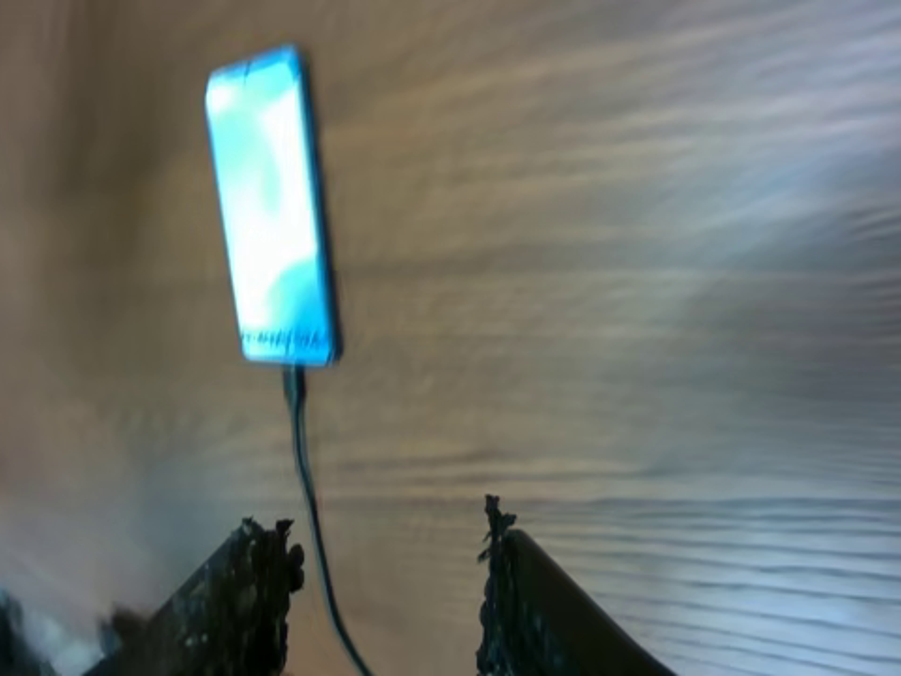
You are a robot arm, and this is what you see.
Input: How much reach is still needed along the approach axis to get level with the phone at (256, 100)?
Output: 26.4 cm in the pointing direction.
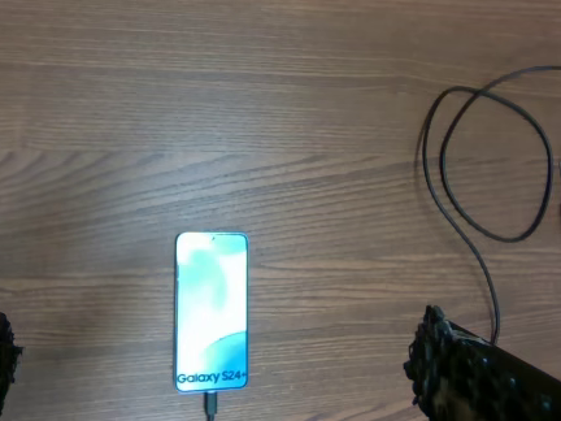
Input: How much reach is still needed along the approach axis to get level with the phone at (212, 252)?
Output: 29.4 cm in the pointing direction.
